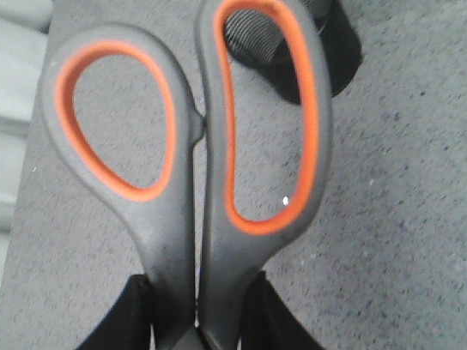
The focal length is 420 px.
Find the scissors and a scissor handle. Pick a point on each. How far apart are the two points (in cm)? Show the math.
Scissors: pixel (198, 334), depth ≈ 12.0 cm
Scissor handle: pixel (239, 244), depth ≈ 11.3 cm
Gap across the image ≈ 2.9 cm
Depth gap = 12.0 - 11.3 = 0.7 cm
Straight-line distance = √(gap across the image² + depth gap²) = √(2.9² + 0.7²) = 3.0 cm
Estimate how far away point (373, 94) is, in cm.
35.4
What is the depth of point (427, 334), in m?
0.31
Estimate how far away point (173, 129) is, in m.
0.11
